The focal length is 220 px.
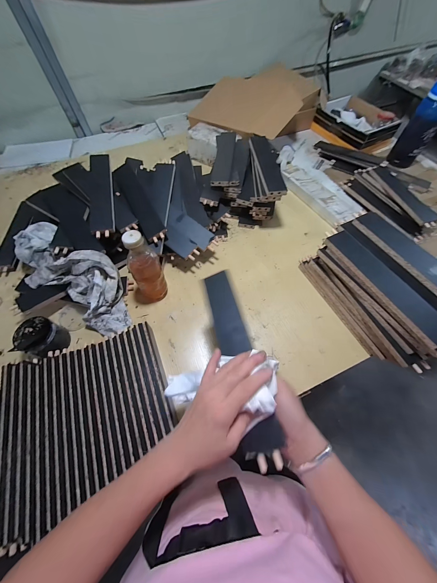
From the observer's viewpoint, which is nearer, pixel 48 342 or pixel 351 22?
pixel 48 342

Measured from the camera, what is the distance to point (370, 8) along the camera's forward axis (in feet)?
3.658

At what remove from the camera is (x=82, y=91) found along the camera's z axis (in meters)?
0.956

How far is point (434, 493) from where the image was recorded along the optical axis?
110.9 centimetres

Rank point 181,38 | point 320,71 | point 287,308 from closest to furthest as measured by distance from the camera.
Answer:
1. point 287,308
2. point 181,38
3. point 320,71

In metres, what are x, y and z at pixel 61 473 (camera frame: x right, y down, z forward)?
(-0.267, 0.309, 0.371)

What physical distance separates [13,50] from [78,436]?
5.342ft

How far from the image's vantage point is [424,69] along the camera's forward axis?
135.5cm

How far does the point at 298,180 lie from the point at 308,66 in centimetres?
94.8

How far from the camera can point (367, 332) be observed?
49.6cm

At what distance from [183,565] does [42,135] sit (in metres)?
1.803

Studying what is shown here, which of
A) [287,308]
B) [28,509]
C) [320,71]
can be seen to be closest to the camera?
[28,509]

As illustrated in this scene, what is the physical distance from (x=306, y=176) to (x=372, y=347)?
0.638 metres

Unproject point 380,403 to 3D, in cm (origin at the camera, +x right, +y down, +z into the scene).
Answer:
(94.7, 65.2, 127.4)

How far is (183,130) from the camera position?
1055mm

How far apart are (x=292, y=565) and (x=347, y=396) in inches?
53.46

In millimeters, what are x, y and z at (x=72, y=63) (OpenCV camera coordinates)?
(-594, -929, 891)

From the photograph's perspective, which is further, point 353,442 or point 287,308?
point 353,442

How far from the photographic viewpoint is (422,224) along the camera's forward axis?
68.8 centimetres

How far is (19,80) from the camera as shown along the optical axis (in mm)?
1060

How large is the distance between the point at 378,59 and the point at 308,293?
177.8 centimetres

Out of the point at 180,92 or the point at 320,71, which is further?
the point at 320,71

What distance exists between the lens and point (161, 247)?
589mm
